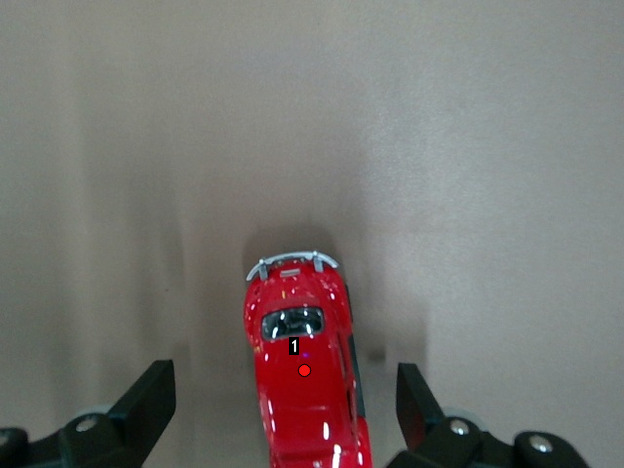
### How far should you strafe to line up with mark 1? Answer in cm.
0.7 cm right.

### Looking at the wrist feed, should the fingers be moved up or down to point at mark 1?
Up.

